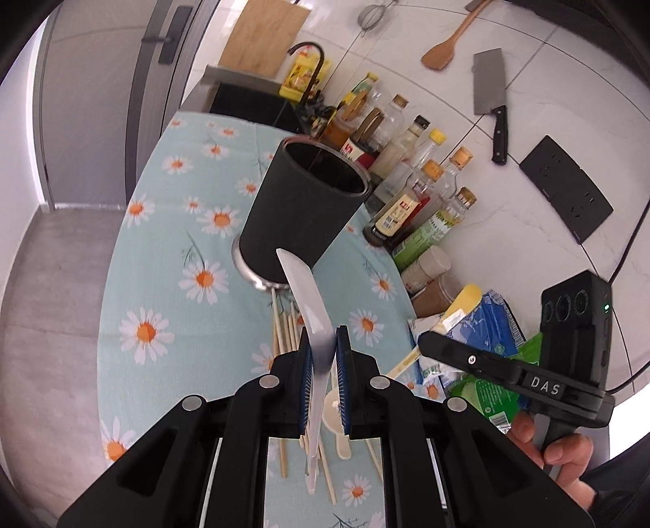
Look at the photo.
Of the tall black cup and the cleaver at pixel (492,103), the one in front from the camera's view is the tall black cup.
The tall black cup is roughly 96 mm across.
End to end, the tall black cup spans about 194 mm.
